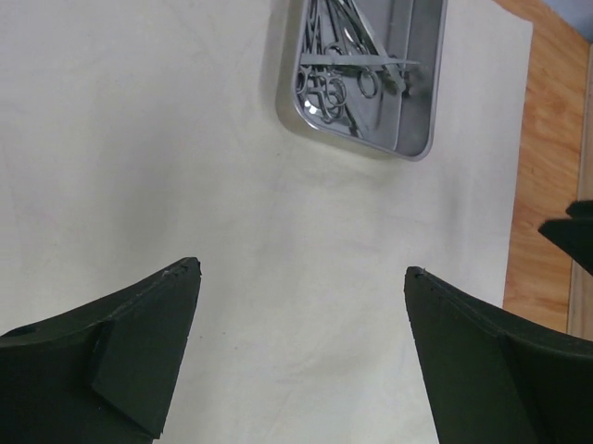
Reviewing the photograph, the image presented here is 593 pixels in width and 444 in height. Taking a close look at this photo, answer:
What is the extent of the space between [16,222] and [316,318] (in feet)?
0.784

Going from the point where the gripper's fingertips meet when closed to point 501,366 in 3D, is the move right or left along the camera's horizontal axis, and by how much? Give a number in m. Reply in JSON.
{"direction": "right", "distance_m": 0.043}

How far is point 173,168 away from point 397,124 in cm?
23.6

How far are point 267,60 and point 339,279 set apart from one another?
209mm

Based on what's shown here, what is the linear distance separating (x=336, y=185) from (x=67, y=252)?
0.226 metres

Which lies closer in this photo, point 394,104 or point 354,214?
point 354,214

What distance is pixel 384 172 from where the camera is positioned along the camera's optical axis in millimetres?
378

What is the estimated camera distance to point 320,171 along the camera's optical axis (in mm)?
338

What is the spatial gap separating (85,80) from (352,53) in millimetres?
240

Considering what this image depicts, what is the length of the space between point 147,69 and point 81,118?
0.196 ft

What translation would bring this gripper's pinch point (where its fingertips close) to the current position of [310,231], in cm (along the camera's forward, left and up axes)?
(18.3, -0.9, 1.3)

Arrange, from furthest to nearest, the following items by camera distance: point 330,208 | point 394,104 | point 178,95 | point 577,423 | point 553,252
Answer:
point 553,252 → point 394,104 → point 330,208 → point 178,95 → point 577,423

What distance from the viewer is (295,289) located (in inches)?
12.76

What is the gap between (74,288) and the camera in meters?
0.240

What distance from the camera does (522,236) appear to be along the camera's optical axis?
20.03 inches

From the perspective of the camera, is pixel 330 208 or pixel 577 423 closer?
pixel 577 423

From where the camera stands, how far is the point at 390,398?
0.380 m

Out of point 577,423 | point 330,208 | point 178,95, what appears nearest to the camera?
point 577,423

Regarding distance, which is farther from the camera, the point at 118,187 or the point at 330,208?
the point at 330,208

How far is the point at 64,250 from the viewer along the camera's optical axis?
0.237 m

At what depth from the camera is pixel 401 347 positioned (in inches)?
15.27

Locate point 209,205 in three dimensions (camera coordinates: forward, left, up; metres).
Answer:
(0.286, 0.073, 0.015)

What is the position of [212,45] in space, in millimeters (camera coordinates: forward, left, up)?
(288, 72, 144)

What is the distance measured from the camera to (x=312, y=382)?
33.2 centimetres

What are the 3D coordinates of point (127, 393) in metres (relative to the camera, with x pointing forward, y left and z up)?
(0.089, 0.044, -0.042)

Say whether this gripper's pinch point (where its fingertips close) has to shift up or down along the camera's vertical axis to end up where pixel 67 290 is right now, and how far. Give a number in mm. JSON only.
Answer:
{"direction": "down", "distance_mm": 25}

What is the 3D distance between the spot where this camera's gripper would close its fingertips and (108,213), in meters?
0.170
